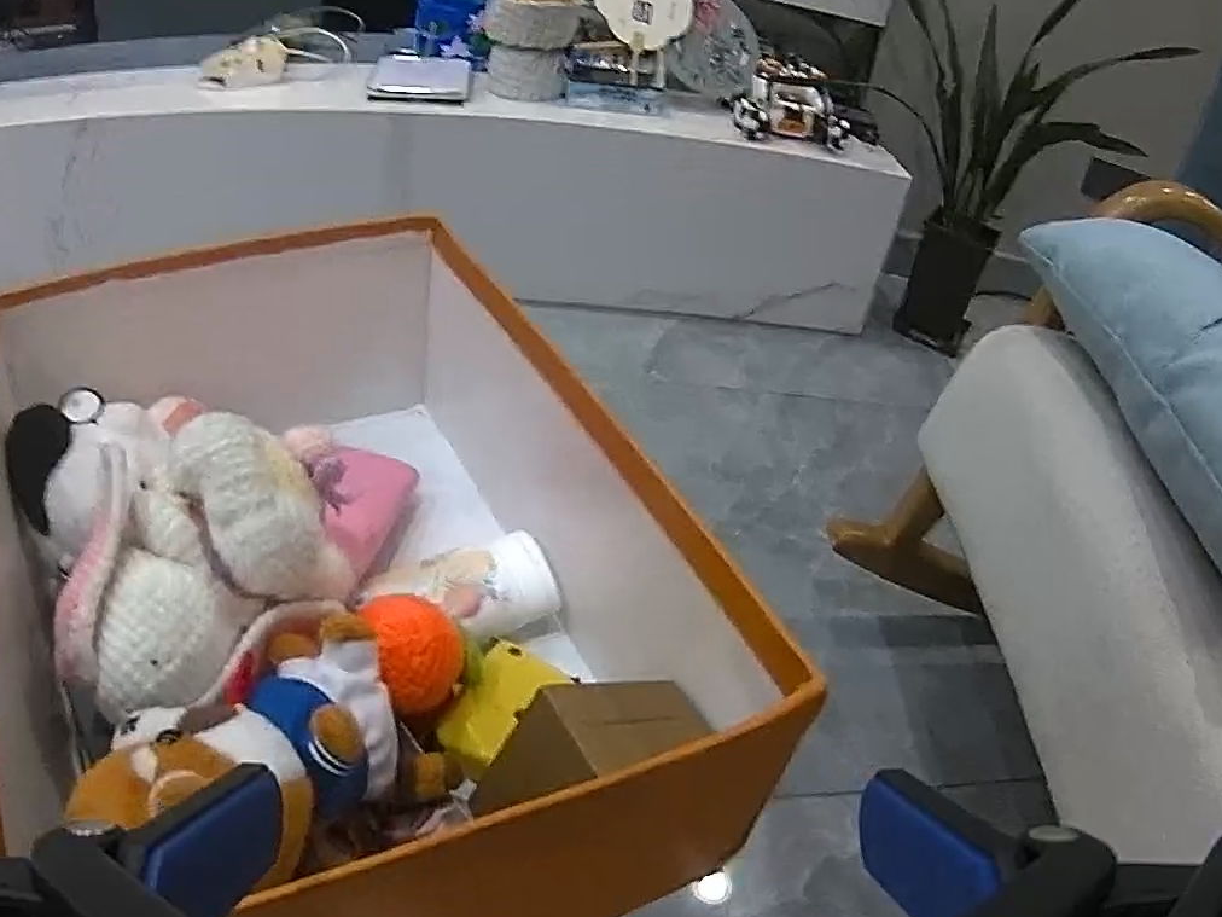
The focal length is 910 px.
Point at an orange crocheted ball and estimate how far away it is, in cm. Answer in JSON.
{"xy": [418, 642], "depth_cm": 30.3}
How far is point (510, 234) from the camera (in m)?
1.30
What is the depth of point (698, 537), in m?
0.28
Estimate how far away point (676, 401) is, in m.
1.25
